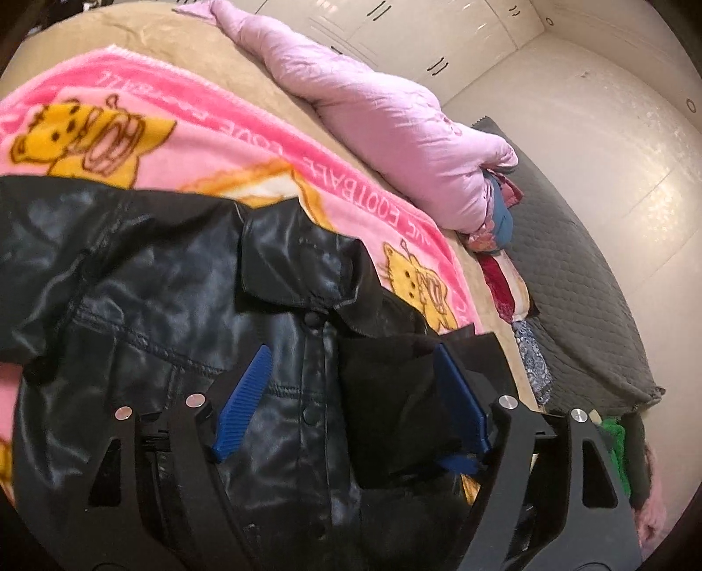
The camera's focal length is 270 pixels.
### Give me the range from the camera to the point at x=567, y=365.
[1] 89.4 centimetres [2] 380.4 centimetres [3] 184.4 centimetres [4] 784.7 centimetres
[1] 89.4 centimetres

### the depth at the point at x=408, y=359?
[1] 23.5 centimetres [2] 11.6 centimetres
[1] 23.5 centimetres

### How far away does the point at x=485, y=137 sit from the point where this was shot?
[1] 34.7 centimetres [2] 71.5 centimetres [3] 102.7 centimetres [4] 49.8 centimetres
[2] 71.5 centimetres

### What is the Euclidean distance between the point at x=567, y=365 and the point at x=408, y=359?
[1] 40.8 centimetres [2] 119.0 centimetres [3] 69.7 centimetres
[2] 119.0 centimetres

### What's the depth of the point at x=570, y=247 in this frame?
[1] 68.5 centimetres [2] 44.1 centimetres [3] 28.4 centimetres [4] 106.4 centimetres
[4] 106.4 centimetres

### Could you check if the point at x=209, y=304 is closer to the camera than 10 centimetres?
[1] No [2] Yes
[1] No

